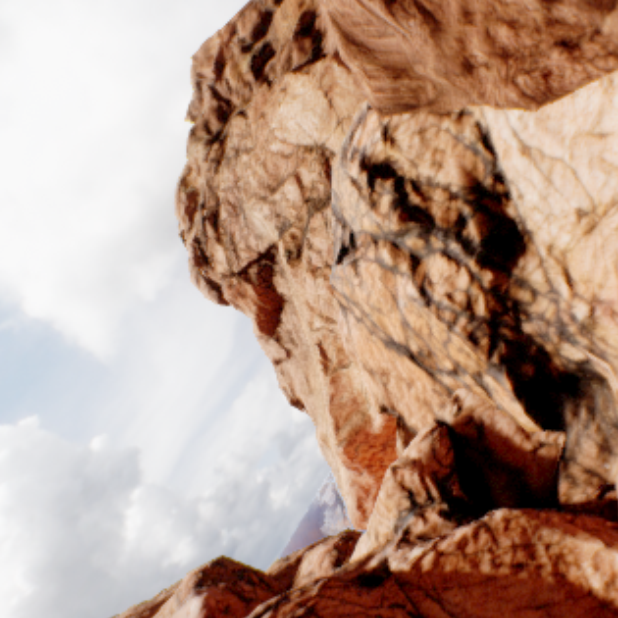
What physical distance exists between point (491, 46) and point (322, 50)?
2121cm

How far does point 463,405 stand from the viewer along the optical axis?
13653 millimetres

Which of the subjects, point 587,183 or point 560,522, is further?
point 587,183

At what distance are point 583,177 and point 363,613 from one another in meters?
8.19

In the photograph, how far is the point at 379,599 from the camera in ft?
32.8

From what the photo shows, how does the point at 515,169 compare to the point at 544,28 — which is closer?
the point at 544,28

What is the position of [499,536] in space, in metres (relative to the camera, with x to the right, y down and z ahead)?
(3.13, 3.72, 9.93)

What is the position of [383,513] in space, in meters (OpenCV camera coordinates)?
(1.60, 4.27, 12.91)

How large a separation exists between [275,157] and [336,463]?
650 inches

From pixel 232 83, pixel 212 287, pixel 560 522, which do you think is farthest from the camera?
pixel 212 287

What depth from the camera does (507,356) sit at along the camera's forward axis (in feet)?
39.8

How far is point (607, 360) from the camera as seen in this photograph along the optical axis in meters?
10.4

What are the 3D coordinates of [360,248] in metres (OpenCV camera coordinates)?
(1.34, -1.51, 15.75)

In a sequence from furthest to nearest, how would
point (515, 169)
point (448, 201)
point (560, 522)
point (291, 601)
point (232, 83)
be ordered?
point (232, 83) → point (448, 201) → point (515, 169) → point (291, 601) → point (560, 522)

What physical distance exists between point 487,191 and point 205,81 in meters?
29.9

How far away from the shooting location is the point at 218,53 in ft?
123

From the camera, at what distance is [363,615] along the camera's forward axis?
965cm

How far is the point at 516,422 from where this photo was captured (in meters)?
12.5

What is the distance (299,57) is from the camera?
32063mm

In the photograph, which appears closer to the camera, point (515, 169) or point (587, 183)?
point (587, 183)

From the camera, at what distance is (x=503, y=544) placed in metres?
9.78

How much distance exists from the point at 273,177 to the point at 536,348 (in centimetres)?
2116

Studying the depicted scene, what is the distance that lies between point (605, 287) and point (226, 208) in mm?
26423
